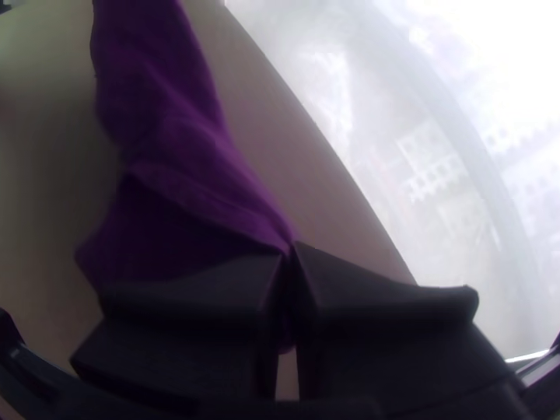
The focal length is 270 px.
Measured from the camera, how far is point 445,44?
421 mm

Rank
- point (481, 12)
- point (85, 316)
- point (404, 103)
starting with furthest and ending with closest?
point (404, 103), point (481, 12), point (85, 316)

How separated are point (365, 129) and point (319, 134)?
21.1 centimetres

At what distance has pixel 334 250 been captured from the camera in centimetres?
42.4

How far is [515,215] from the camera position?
0.442 metres

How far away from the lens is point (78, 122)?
295 mm

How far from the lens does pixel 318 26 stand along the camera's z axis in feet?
2.001

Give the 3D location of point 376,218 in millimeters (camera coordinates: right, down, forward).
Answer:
(187, 19, 497)

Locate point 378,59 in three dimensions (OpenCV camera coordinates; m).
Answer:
(0.243, -0.366, 0.550)

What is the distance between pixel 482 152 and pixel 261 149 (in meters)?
0.487

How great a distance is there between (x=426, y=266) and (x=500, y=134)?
0.405m

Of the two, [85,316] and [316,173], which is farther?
[316,173]

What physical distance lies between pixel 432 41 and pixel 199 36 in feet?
1.706

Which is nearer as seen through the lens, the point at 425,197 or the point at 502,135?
the point at 502,135

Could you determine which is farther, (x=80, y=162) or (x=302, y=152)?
(x=302, y=152)

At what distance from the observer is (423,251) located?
652 mm

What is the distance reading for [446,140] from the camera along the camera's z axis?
20.48 inches

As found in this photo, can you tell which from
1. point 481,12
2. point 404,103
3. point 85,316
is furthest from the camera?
point 404,103

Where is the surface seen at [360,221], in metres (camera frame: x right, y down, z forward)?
(0.146, 0.022, 0.474)

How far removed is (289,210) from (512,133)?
505 mm

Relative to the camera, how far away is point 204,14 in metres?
0.494

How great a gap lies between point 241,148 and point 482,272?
0.665 meters

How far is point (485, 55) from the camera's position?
0.367m
